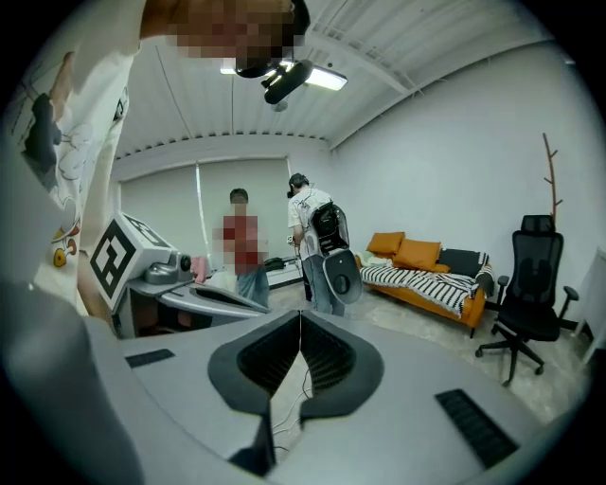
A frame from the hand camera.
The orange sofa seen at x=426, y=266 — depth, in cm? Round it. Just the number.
138
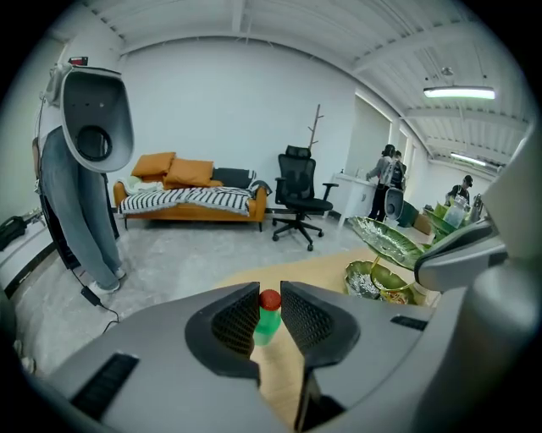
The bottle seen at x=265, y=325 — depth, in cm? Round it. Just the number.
11
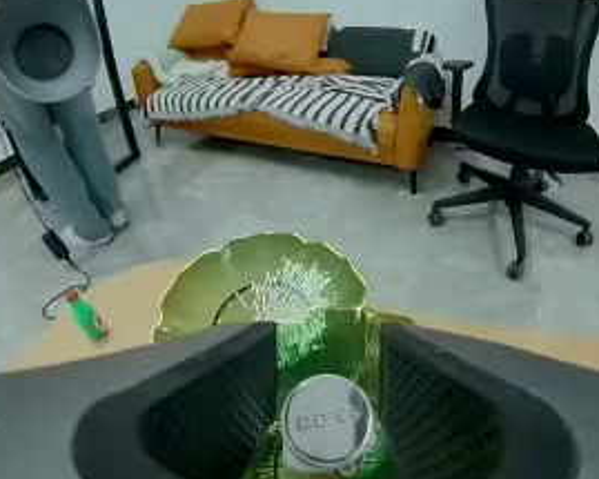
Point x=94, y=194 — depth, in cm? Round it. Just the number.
130
